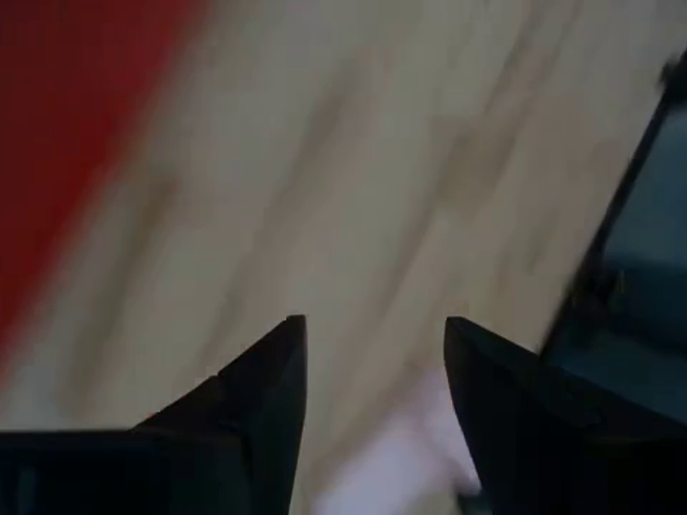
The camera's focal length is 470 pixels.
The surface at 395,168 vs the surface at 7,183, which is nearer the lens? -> the surface at 7,183
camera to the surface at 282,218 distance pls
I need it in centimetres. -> about 38.0 centimetres
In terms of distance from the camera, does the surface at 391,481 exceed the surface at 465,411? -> yes
